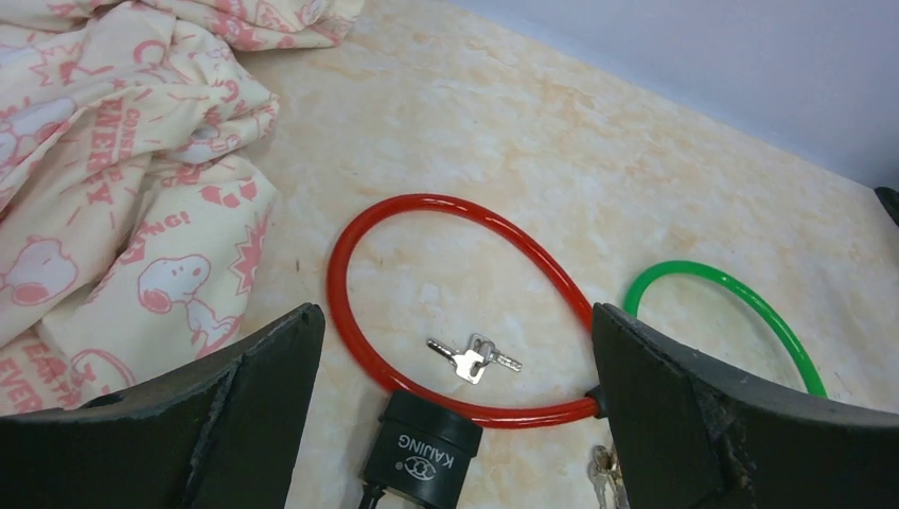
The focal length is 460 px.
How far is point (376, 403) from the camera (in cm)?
26.9
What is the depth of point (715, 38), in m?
0.578
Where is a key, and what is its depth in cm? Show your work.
Pixel: (470, 363)
Edge pixels: (427, 344), (483, 372)
Apparent size = sqrt((483 - 427)^2 + (372 - 344)^2) = 63 px
Real size ≈ 4.2 cm
Depth = focal length * real size / apparent size = 460 * 4.2 / 63 = 30.7 cm
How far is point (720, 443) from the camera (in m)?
0.074
